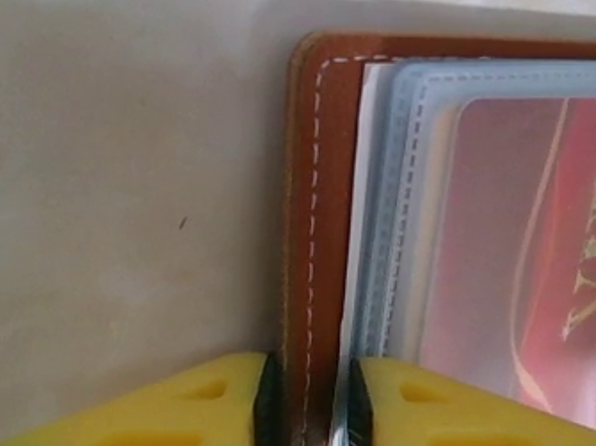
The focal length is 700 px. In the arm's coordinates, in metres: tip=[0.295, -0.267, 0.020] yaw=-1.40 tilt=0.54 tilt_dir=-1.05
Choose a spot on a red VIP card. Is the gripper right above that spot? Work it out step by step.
Red VIP card: pixel (561, 199)
Spot straight below the gripper: (316, 389)
Gap right in the image ~ 0.037 m
Gap up in the image ~ 0.022 m
Image right, in the arm's axes = (cos(yaw), sin(yaw)) = (cos(-1.40), sin(-1.40)) = (0.170, -0.985)
Image up, in the arm's axes = (-sin(yaw), cos(yaw)) = (0.985, 0.170)
Move = gap right * image right + gap up * image up = 0.037 * (0.170, -0.985) + 0.022 * (0.985, 0.170) = (0.028, -0.033) m
Goal = tip + move = (0.295, -0.267) + (0.028, -0.033) = (0.323, -0.300) m
Length of the move = sqrt(0.028**2 + (-0.033)**2) = 0.043 m
Lined up (within 0.02 m)? 0.043 >= 0.02, so no
